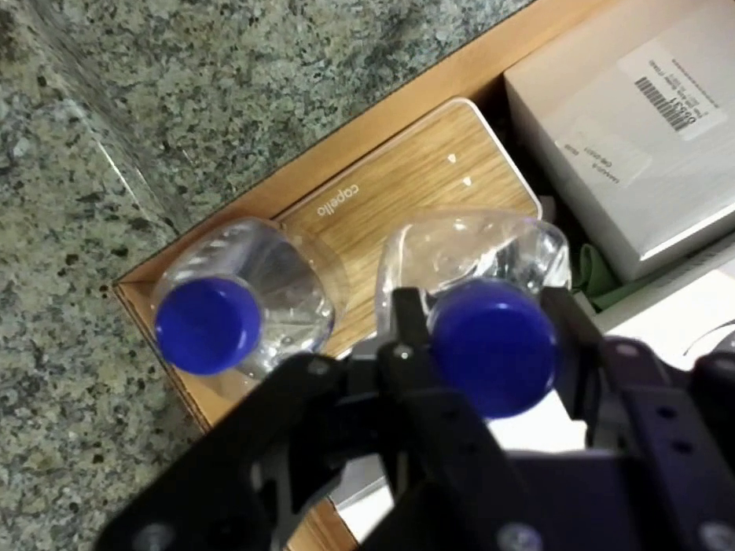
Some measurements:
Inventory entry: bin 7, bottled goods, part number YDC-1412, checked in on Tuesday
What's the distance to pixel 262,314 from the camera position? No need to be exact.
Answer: about 19 cm
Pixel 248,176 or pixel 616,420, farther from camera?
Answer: pixel 248,176
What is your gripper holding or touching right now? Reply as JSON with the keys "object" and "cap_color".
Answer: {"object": "clear plastic bottle", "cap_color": "blue"}
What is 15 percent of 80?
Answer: It is 12
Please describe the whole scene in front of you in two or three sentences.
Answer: A cardboard box sits on a speckled granite surface, and inside it are clear bottles with blue caps, a wood-grain item marked 'capello' and a pale box with a barcode label. My dark gripper reaches in from the bottom of the view, with its fingers around one of the bottle caps.
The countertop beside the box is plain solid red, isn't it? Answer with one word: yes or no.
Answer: No
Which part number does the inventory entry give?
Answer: Part number YDC-1412
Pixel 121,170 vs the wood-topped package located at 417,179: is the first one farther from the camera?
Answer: yes
